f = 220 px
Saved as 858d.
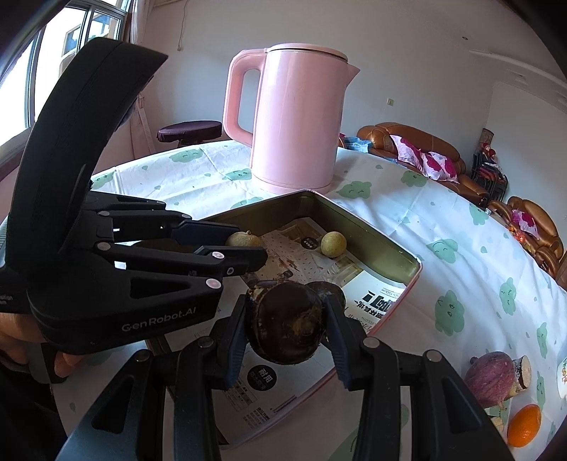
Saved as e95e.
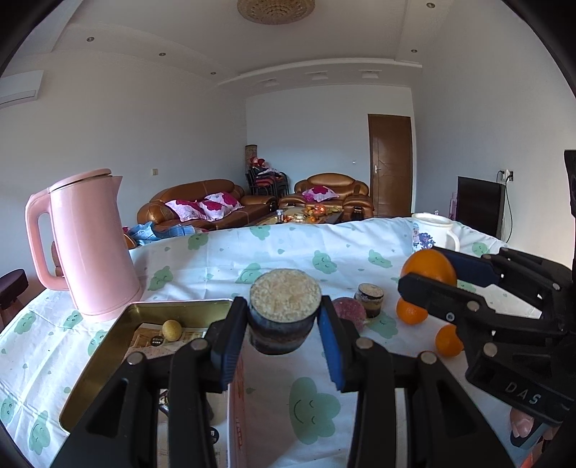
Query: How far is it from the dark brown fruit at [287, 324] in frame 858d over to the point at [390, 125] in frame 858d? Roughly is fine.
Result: Somewhere around 2838 mm.
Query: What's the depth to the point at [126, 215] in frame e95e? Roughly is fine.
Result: That's 2114 mm.
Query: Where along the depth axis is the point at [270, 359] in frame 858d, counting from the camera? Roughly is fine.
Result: Around 92 mm.
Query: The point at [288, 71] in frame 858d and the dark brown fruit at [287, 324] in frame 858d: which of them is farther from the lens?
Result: That would be the point at [288, 71] in frame 858d.
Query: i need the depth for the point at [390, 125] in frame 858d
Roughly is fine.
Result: Maybe 2152 mm.
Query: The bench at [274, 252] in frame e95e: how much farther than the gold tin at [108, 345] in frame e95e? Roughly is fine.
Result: About 274 mm.
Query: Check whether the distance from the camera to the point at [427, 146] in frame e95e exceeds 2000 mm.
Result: Yes
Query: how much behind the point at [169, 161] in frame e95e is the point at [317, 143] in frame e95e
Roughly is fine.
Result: It's 1370 mm deeper.
